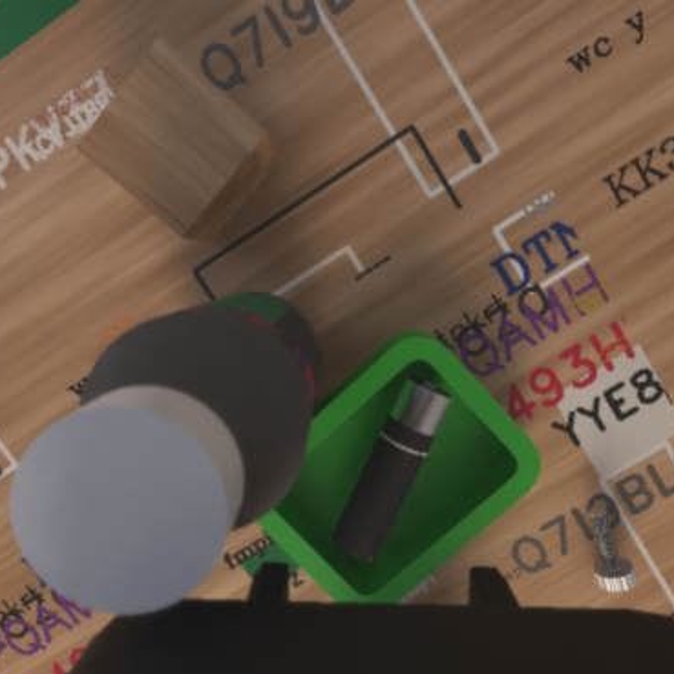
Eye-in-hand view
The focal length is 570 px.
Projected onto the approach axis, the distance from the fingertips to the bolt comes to 0.07 m.
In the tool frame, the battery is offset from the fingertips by 0.01 m right, 0.01 m up and 0.05 m forward.
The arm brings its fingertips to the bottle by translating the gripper 0.03 m left, 0.05 m up and 0.06 m back.
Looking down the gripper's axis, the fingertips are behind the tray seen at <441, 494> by 0.07 m.
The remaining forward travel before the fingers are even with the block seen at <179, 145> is 0.03 m.
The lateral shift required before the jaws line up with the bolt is 0.09 m right.
